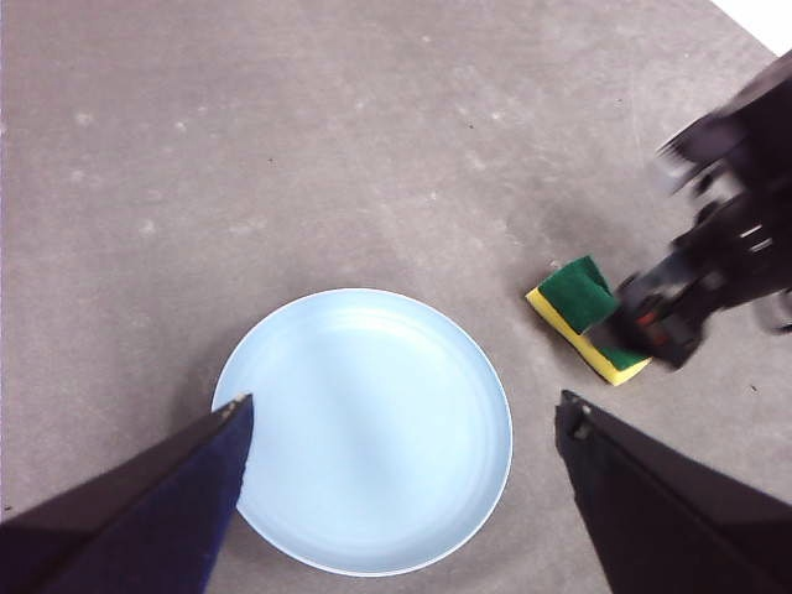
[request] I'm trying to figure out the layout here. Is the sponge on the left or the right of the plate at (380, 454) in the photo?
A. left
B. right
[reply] B.
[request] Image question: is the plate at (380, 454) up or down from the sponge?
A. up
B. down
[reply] B.
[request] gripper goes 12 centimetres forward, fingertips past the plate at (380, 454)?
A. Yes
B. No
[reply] B.
